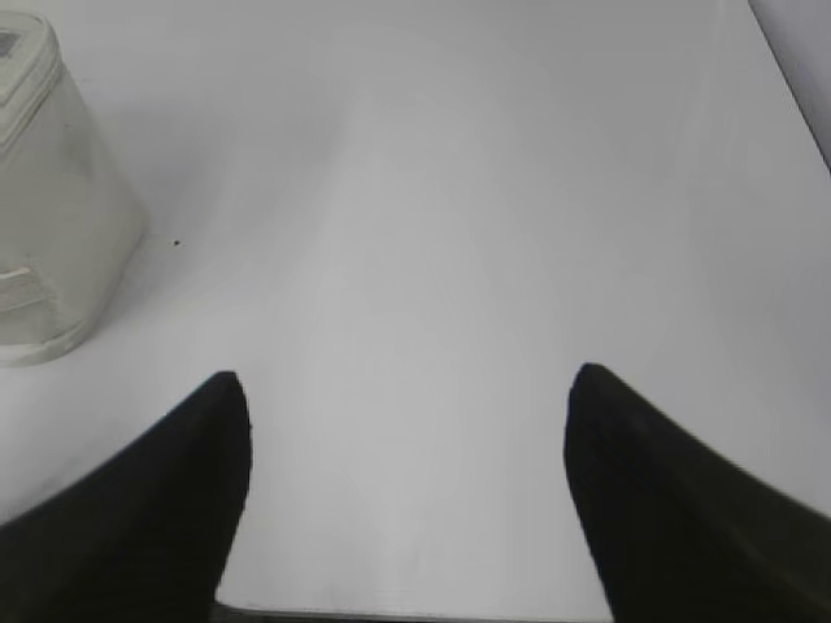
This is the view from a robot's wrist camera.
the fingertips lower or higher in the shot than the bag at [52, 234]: Lower.
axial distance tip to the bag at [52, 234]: 9 in.
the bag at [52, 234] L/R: Left.
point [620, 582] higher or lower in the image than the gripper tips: Lower.
